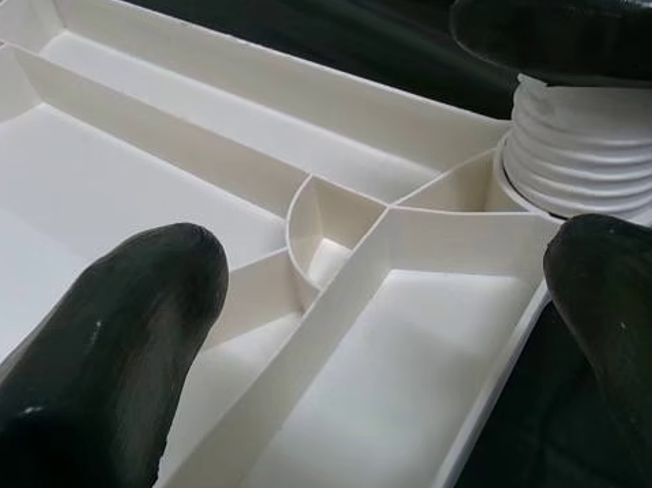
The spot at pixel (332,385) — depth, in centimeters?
Somewhere near 17.4 cm.
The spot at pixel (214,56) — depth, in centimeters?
Somewhere near 26.4 cm.
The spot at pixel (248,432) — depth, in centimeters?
Somewhere near 16.2 cm.
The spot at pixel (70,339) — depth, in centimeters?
Somewhere near 6.3 cm.
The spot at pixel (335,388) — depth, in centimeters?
Somewhere near 17.3 cm.
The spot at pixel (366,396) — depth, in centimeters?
Somewhere near 17.0 cm.
